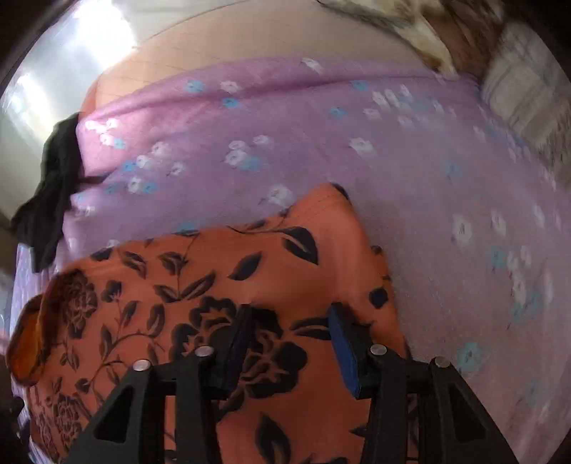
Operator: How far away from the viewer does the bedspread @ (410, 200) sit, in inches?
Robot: The camera is 6.4 in from the bedspread @ (410, 200).
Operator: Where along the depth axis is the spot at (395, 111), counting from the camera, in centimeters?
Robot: That's 22.8 cm.
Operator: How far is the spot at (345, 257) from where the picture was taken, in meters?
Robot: 0.113 m.
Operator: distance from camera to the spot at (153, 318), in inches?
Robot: Close to 4.1 in.
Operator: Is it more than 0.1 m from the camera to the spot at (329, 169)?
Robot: Yep.
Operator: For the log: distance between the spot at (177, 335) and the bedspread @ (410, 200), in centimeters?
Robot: Roughly 19.5 cm in a straight line.
